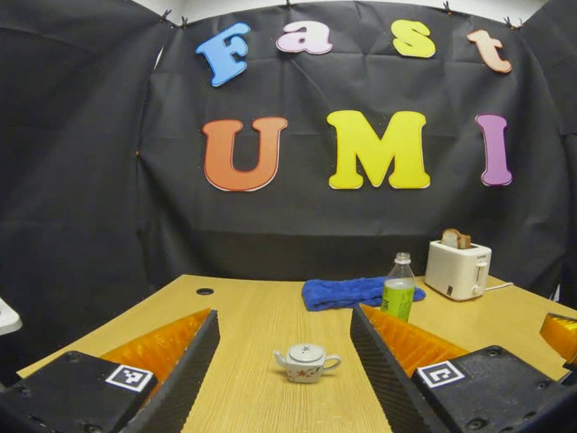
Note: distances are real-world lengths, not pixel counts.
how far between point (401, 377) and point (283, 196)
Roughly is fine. They're about 77 cm apart.
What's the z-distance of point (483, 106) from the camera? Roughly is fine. That's 70 cm.
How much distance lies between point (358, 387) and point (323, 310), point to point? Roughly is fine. roughly 30 cm
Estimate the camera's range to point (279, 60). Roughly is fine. Depth: 85 cm.
